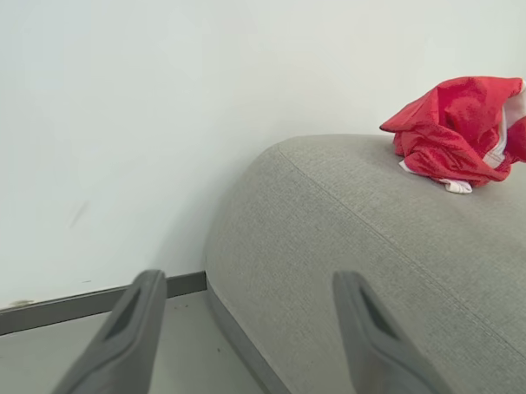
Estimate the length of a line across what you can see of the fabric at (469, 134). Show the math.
Actual size ≈ 12.5 cm
Edges: (440, 83), (495, 181)
Size in the image = √((495 - 440)² + (181 - 83)²) = 112 px
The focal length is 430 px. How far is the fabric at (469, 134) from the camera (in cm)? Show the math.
Depth = focal length × actual size / size in the image = 430 × 12.5 / 112 = 48.0 cm
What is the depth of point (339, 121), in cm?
66.6
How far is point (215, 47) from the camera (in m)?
0.47
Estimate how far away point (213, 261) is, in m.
0.59
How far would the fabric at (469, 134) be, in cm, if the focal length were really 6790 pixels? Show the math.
Depth = focal length × actual size / size in the image = 6790 × 12.5 / 112 = 757.8 cm
